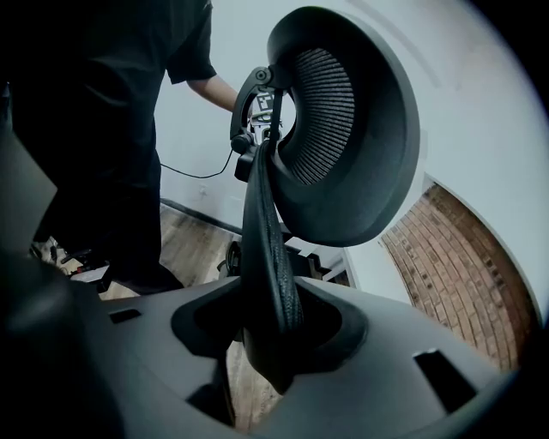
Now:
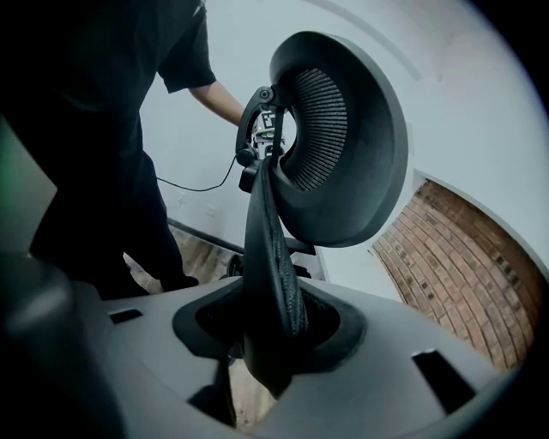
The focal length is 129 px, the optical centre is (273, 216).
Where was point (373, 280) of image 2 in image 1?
[383, 269]
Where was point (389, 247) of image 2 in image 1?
[397, 240]
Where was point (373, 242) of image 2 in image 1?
[382, 235]
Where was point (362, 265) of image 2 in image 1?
[374, 255]
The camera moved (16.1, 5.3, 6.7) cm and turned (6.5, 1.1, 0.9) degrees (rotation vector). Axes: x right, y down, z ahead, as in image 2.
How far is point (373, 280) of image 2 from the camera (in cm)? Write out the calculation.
Same point in image 1: (383, 269)
Lens distortion: too large to triangulate
Depth ≈ 55.0 cm
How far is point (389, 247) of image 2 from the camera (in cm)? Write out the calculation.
Same point in image 1: (397, 240)
Lens distortion: too large to triangulate
Depth ≈ 76.9 cm
